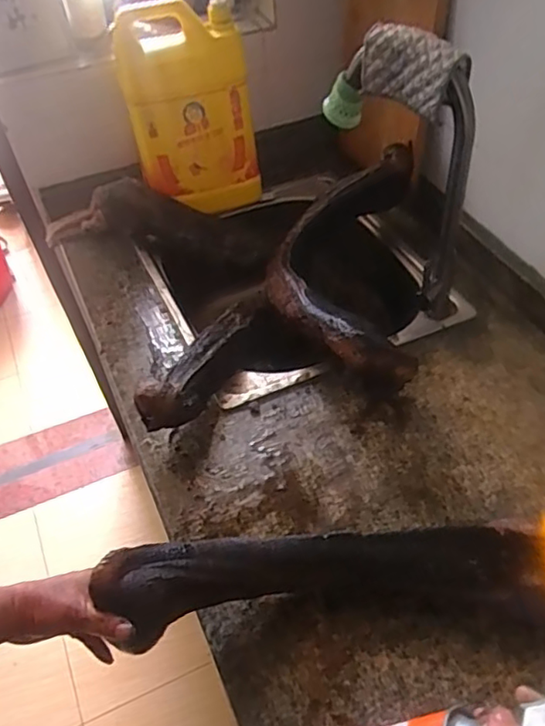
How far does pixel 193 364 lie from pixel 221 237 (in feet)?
0.941

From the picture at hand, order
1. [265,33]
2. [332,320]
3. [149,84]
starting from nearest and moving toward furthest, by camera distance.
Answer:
[332,320] < [149,84] < [265,33]

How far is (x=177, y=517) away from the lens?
0.643 meters

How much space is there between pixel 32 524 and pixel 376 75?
129.9 centimetres

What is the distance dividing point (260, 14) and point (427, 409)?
751 millimetres

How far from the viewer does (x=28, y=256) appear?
2220mm

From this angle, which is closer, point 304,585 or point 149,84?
point 304,585

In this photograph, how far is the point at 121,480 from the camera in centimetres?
152.8

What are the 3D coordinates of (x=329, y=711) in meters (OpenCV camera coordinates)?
(0.052, 0.316, 0.487)

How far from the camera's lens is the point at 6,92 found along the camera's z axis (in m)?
0.957

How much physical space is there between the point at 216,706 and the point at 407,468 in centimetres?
81.2

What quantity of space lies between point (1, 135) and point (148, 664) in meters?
1.042

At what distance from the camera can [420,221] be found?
3.274 ft

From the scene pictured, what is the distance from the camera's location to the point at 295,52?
109.2 centimetres

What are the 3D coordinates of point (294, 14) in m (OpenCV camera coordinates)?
(0.040, -0.562, 1.057)

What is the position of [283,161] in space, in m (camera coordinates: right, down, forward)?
(0.025, -0.378, 1.201)

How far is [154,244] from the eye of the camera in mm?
1017

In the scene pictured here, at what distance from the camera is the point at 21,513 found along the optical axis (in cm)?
148.5

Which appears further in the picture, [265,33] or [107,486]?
[107,486]

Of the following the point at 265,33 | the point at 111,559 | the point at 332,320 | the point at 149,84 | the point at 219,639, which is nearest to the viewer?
the point at 111,559

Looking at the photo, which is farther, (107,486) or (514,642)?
(107,486)

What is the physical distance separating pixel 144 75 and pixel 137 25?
7.3 cm

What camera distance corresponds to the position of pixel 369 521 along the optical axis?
62.4cm
